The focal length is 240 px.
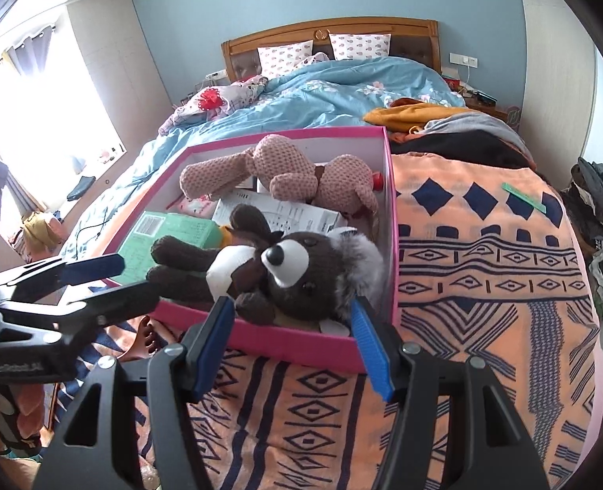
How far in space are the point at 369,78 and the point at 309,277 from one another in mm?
1381

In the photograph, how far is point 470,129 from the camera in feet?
1.519

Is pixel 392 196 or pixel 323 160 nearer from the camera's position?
pixel 392 196

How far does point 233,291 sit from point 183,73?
9.155ft

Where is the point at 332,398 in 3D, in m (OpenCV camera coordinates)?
(0.029, 0.136, 0.183)

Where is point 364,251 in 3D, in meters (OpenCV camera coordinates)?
(0.036, 0.004, 0.133)

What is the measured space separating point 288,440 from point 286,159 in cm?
24.9

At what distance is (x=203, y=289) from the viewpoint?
16.8 centimetres

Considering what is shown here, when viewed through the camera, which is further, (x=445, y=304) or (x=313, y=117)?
(x=313, y=117)

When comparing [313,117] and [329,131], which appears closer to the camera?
[329,131]

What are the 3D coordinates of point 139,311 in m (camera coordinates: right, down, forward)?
(-0.086, 0.036, 0.105)

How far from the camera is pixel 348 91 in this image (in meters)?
0.928

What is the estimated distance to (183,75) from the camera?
1.884m

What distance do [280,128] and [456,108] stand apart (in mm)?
584

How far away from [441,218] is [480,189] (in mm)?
114

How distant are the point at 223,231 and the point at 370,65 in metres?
1.380

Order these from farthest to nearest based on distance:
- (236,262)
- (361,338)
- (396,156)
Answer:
(396,156) → (236,262) → (361,338)

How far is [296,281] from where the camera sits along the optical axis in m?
0.129

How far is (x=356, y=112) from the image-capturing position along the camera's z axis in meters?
0.810

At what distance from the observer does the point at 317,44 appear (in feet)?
4.463

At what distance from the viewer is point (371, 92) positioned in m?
0.922

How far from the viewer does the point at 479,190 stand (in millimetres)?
302

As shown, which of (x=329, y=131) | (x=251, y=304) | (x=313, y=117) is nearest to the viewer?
(x=251, y=304)
